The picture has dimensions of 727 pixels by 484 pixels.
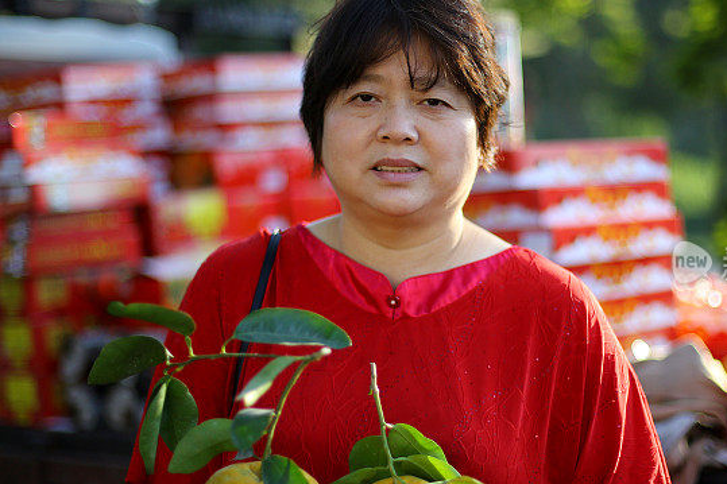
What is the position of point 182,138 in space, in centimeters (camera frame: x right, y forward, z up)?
(-82, 468, 47)

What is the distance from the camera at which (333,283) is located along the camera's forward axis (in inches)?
61.0

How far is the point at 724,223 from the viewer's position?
7974 mm

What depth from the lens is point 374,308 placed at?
1.51 m

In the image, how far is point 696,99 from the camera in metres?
8.57

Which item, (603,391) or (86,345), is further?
(86,345)

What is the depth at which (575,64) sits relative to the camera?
3784 cm

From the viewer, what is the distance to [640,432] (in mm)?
1477

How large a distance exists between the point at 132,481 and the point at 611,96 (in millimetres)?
31184

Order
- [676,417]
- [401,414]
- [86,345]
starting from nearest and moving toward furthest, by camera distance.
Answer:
[401,414], [676,417], [86,345]

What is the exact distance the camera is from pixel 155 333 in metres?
3.93

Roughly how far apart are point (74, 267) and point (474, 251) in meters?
2.62

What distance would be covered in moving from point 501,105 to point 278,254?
425 millimetres

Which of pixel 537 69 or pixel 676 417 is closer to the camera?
pixel 676 417

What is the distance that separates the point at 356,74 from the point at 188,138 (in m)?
3.29

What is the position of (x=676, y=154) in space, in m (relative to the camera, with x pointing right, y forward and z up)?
(12.40, 39.33, 3.48)

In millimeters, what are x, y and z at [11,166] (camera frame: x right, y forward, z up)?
(-1307, 3859, 280)

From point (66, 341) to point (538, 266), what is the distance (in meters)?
2.55

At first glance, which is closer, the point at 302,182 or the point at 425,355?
the point at 425,355

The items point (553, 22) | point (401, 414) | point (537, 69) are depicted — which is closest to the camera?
point (401, 414)

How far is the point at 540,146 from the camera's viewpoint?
12.0 feet

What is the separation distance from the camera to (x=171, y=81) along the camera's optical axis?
186 inches

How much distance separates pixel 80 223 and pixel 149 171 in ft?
2.16
